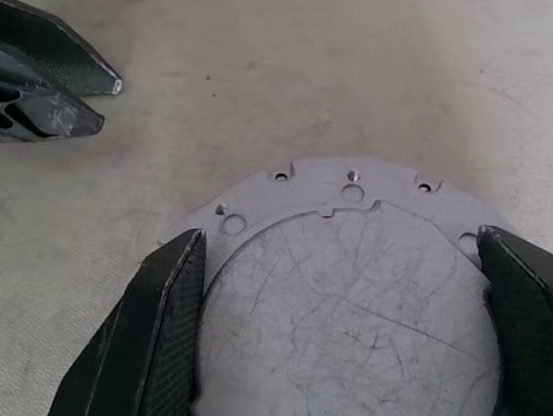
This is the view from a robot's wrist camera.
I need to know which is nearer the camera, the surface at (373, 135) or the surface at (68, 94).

The surface at (68, 94).

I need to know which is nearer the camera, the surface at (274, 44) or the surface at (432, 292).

The surface at (432, 292).

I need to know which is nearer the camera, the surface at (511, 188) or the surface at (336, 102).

The surface at (511, 188).

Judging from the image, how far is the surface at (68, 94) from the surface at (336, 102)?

Roughly 0.078 m.

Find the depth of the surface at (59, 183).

Roughly 0.149 m.

